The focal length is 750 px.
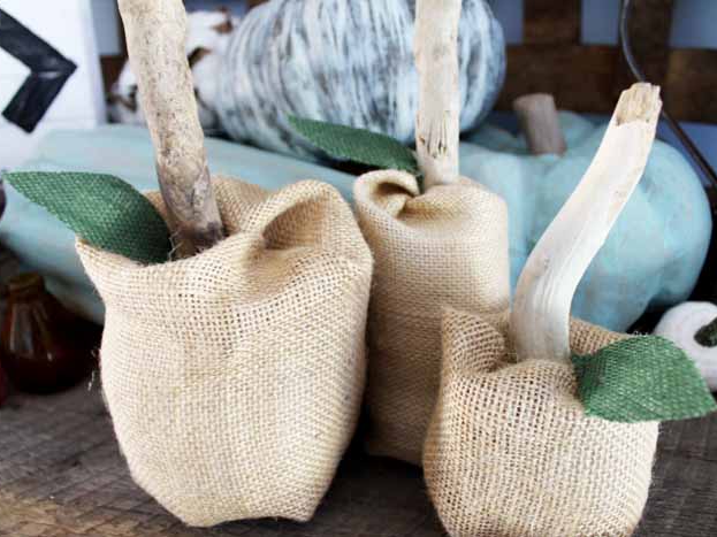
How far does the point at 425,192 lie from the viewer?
539 mm

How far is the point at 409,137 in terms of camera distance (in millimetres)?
714

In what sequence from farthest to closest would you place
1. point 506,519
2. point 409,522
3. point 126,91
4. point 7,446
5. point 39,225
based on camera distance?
1. point 126,91
2. point 39,225
3. point 7,446
4. point 409,522
5. point 506,519

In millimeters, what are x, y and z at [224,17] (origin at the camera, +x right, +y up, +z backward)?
(-157, 294, -876)

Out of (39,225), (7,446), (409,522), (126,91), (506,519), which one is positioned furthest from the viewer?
(126,91)

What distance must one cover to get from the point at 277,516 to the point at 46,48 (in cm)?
54

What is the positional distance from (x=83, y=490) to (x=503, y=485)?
31 cm

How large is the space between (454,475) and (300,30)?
1.42 feet

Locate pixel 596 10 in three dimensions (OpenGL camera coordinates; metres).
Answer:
(0.29, 0.31, -0.89)

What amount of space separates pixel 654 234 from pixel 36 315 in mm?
539

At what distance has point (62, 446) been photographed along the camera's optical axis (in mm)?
592

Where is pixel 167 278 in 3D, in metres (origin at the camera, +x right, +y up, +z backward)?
(-0.10, -0.01, -0.40)

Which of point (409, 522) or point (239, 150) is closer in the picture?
point (409, 522)

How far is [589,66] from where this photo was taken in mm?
870

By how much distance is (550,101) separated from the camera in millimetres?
711

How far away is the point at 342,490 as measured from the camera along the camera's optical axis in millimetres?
533

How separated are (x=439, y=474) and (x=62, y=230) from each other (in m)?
0.45

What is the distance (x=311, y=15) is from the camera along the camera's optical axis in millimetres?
673

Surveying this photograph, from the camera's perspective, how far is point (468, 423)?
1.33 feet

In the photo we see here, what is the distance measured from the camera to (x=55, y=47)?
2.49 ft

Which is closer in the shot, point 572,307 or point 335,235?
point 335,235

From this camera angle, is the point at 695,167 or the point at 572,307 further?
the point at 695,167

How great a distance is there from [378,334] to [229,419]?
0.14m
